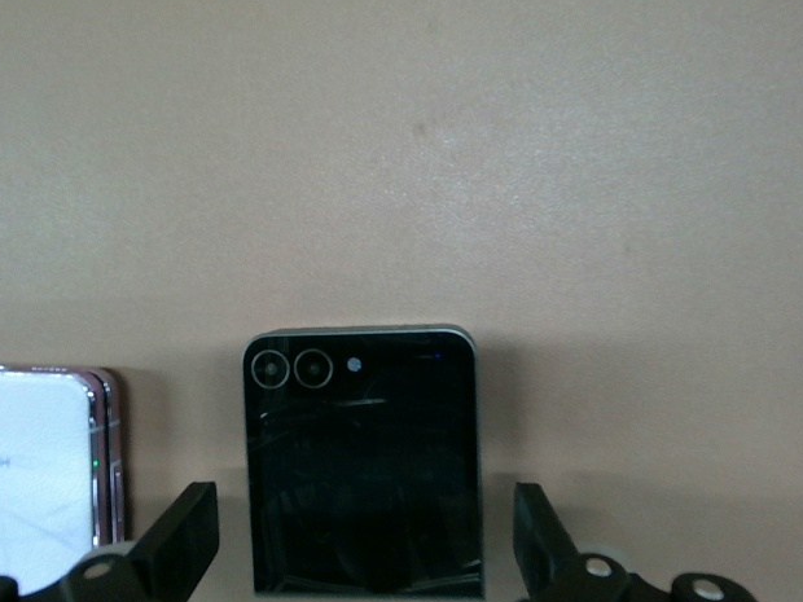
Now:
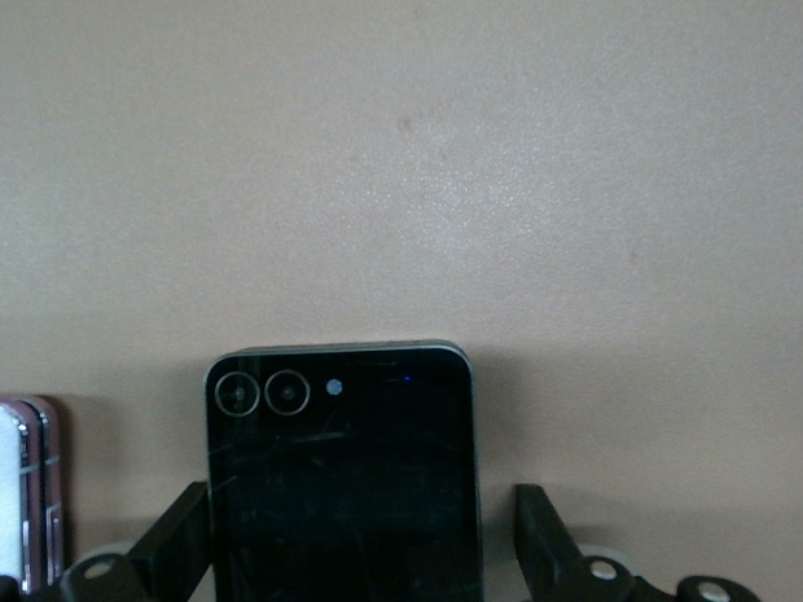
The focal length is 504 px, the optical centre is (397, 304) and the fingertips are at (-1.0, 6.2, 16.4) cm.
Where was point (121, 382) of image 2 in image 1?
[170, 358]
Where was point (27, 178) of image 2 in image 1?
[90, 178]
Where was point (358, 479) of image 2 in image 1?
[374, 445]
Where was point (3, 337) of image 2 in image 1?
[71, 317]
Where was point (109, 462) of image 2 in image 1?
[160, 427]
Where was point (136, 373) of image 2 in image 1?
[183, 350]
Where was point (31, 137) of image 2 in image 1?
[93, 143]
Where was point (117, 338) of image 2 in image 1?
[166, 319]
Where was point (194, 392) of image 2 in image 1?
[233, 368]
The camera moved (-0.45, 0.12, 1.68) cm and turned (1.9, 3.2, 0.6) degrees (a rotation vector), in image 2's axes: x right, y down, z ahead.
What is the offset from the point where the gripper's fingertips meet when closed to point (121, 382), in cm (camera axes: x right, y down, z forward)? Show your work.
In image 1: (170, 358)
Lens distortion: small
With the camera's turn undone = (170, 358) rotated by (-1.9, -3.2, -0.6) degrees = (135, 379)
Shift in x = 135 - 121 = 14 px
Pixels from centre = 135 - 397 = -262 px
Depth = (focal length * move right - pixels from centre * move ahead) / shift = (504 * (-0.45) - (-262) * 1.68) / 14 = (-226.8 - (-440.16)) / 14 = 213.36 / 14 = 15.2 cm
Right of the camera = (x - centre x) * depth / focal length = (121 - 397) * 15.2 / 504 = -8.3 cm
Down from the camera = (y - centre y) * depth / focal length = (382 - 304) * 15.2 / 504 = 2.4 cm
From the fingertips = (right, down, depth) - fingertips = (-8.3, 2.4, 15.2) - (-1.0, 6.2, 16.4) = (-7.3, -3.8, -1.2) cm
Would the fingertips close on that exact spot? no
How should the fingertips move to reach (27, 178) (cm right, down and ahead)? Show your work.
In image 1: (90, 178)
Lens distortion: small
With the camera's turn undone = (90, 178) rotated by (-1.9, -3.2, -0.6) degrees = (51, 195)
Shift in x = 51 - 27 = 24 px
Pixels from centre = 51 - 397 = -346 px
Depth = (focal length * move right - pixels from centre * move ahead) / shift = (504 * (-0.45) - (-346) * 1.68) / 24 = (-226.8 - (-581.28)) / 24 = 354.48 / 24 = 14.8 cm
Right of the camera: about -11.0 cm
Down from the camera: about -3.8 cm
From the fingertips = (right, down, depth) - fingertips = (-11.0, -3.8, 14.8) - (-1.0, 6.2, 16.4) = (-10.0, -10.0, -1.6) cm
Would the fingertips close on that exact spot? no
